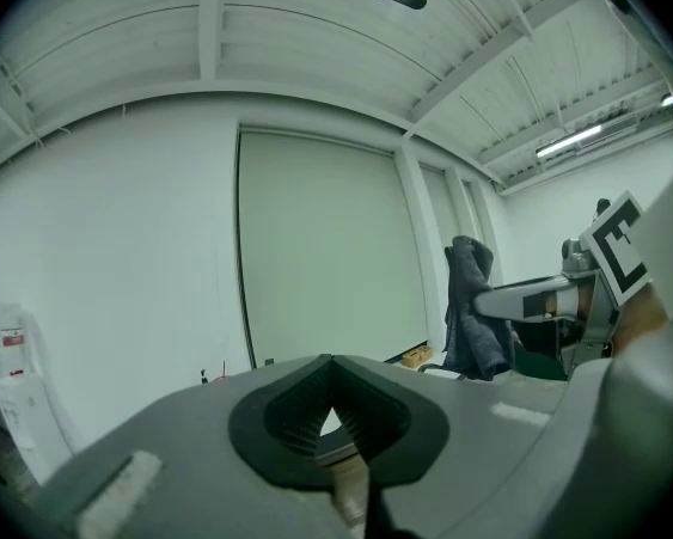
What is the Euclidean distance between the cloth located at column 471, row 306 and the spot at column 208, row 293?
approx 0.98 m
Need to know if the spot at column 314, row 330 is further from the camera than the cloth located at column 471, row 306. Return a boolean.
true
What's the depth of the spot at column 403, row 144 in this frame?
Roughly 1.63 m from the viewpoint.
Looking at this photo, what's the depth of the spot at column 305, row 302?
About 1.17 m from the camera.
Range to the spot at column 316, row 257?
About 1.24 m from the camera.
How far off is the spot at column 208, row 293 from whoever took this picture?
It's about 0.76 m away.
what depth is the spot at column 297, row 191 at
1.23 m or so.
